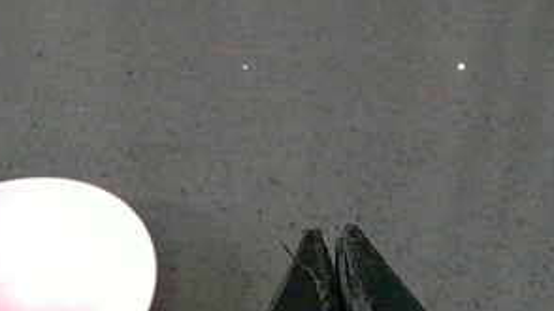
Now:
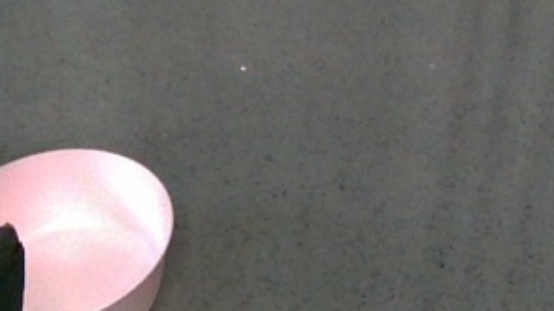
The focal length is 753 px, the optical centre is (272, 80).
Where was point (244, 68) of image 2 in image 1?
[245, 67]
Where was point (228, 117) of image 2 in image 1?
[227, 128]
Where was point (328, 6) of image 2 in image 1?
out of view
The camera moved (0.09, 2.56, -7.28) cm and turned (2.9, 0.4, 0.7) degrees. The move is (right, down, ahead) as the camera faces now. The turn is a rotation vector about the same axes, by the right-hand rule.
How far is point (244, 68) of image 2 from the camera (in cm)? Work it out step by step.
In image 1: (245, 67)
Lens distortion: small
Without the rotation = (245, 67) rotated by (-2.9, -0.4, -0.7) degrees = (240, 105)
Shift in y = 105 - 68 = 37 px
Pixels from centre = 105 - 80 = 25 px
Depth = (focal length · move down - pixels from centre · move ahead) / shift = (753 · 2.56 - 25 · (-7.28)) / 37 = (1927.68 - (-182)) / 37 = 2109.68 / 37 = 57.0 cm
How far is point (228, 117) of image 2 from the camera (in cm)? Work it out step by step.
In image 1: (227, 128)
Lens distortion: small
Without the rotation = (227, 128) rotated by (-2.9, -0.4, -0.7) degrees = (222, 167)
Shift in y = 167 - 117 = 50 px
Pixels from centre = 167 - 80 = 87 px
Depth = (focal length · move down - pixels from centre · move ahead) / shift = (753 · 2.56 - 87 · (-7.28)) / 50 = (1927.68 - (-633.36)) / 50 = 2561.04 / 50 = 51.2 cm
